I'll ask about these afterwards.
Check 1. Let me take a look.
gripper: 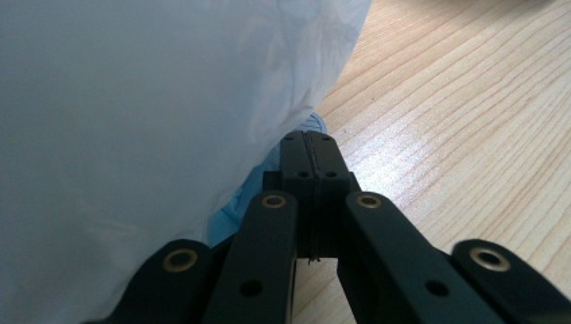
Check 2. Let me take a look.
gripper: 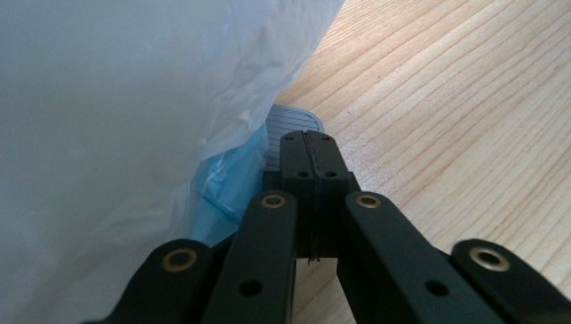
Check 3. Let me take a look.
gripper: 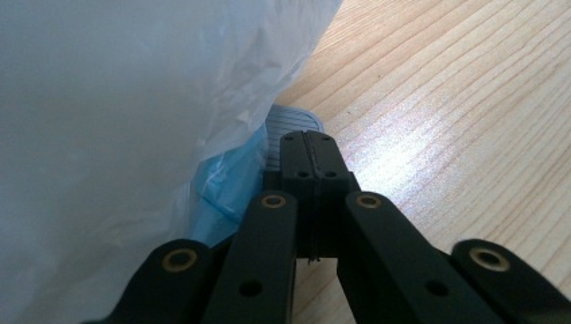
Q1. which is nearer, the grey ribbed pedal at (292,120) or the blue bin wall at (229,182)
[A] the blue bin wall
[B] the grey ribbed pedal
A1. A

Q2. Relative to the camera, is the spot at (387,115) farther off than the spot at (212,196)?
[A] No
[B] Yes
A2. B

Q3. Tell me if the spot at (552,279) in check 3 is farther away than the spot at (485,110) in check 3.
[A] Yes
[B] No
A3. B

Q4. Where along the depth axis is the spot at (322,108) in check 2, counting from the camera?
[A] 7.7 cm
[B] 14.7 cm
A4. B

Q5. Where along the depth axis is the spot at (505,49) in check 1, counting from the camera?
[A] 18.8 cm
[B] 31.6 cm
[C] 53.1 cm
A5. A

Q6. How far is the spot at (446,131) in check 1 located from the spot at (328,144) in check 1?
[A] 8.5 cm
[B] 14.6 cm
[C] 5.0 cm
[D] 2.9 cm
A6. A

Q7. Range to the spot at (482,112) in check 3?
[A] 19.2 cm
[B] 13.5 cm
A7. B

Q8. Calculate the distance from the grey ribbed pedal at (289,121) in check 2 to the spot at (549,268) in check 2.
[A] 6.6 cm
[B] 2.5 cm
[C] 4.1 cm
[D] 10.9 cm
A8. D

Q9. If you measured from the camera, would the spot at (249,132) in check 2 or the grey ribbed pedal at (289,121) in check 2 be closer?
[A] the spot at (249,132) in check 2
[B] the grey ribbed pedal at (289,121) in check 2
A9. A

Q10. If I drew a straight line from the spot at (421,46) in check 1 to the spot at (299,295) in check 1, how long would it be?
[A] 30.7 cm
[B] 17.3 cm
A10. B

